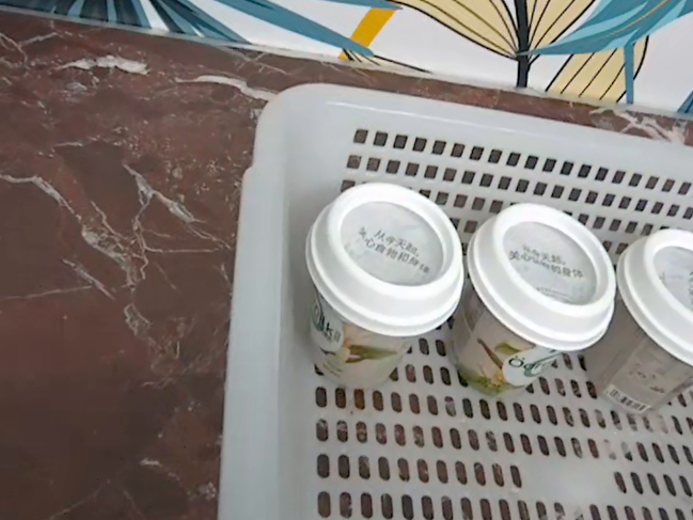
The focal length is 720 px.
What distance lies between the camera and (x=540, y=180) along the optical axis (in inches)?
15.24

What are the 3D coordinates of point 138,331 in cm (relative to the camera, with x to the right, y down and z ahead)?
(-10.2, 3.0, 36.4)

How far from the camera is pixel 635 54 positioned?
0.61m

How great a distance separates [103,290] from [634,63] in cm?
48.6

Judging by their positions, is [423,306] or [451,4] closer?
[423,306]

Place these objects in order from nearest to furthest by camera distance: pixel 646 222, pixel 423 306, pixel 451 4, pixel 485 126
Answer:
pixel 423 306 → pixel 485 126 → pixel 646 222 → pixel 451 4

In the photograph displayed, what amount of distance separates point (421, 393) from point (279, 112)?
0.15 meters

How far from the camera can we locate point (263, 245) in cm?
27.9

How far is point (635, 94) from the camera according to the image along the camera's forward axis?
64.2 cm

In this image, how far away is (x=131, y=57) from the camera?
1.580ft

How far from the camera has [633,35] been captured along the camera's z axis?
59.5 centimetres

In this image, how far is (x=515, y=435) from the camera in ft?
1.25

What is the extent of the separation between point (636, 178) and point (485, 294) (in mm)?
129

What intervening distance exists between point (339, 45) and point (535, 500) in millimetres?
350

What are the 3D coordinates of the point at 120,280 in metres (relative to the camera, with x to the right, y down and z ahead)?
(-0.116, 0.008, 0.379)

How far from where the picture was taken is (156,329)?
36.8 centimetres

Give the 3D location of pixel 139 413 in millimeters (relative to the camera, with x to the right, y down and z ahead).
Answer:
(-93, 63, 341)

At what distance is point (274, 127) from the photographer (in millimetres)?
319

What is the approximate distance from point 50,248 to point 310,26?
26.8cm

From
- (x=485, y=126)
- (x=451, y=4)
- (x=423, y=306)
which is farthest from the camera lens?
(x=451, y=4)

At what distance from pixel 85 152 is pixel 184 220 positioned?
0.240 feet

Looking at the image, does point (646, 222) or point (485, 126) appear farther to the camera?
point (646, 222)

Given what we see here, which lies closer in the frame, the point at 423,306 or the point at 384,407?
the point at 423,306
